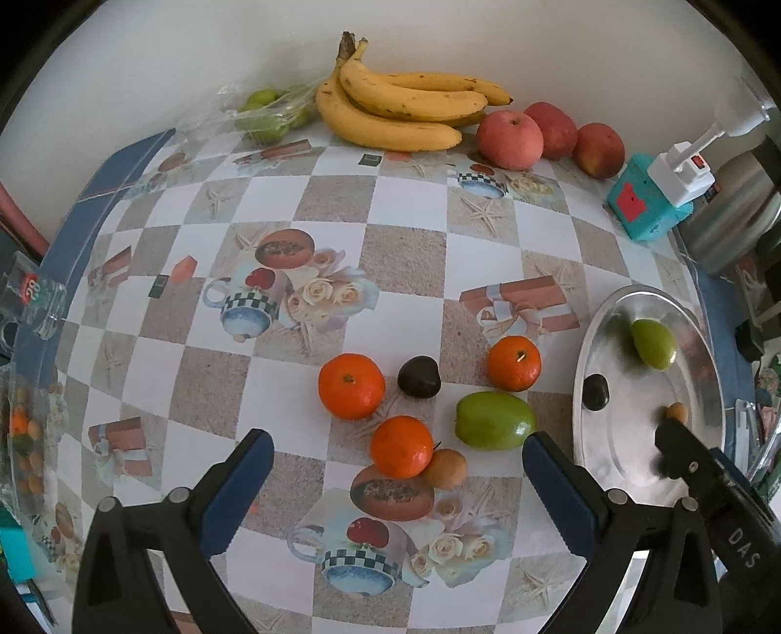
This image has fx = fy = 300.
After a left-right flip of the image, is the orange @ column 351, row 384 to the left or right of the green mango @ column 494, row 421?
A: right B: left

A: right

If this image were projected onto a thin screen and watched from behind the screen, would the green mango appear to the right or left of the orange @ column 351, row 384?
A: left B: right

A: left

